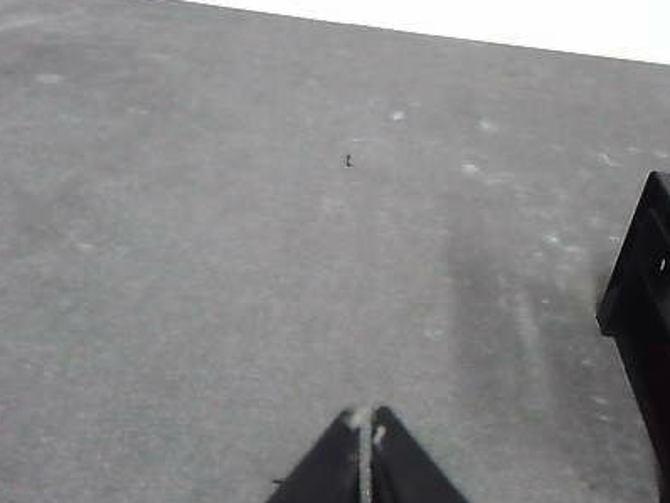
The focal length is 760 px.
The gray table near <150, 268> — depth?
35.9 centimeters
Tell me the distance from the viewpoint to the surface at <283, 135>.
49.5 centimeters
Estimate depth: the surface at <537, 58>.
68.1 centimeters
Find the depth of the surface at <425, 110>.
55.5 centimeters
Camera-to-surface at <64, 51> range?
58.3 centimeters
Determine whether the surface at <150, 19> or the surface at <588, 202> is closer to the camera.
the surface at <588, 202>
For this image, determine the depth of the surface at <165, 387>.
29.5 centimeters
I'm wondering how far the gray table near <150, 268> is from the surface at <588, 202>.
26.1 centimeters
